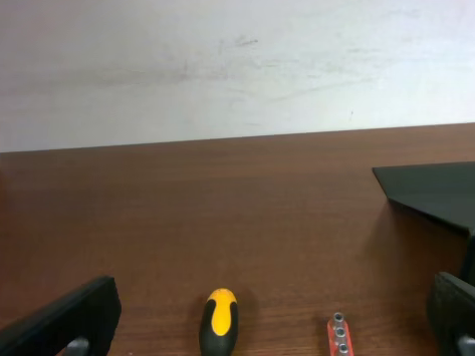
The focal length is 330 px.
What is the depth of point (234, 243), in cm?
36.6
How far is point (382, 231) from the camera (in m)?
0.372
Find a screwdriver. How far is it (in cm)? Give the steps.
Location: (219, 324)
Endpoints: (201, 322), (237, 322)
Apparent size = 237 - 201 = 36 px
Physical size: about 2.7 cm
Depth = focal length * physical size / apparent size = 330 * 2.7 / 36 = 24.8 cm
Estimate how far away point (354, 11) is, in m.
0.522
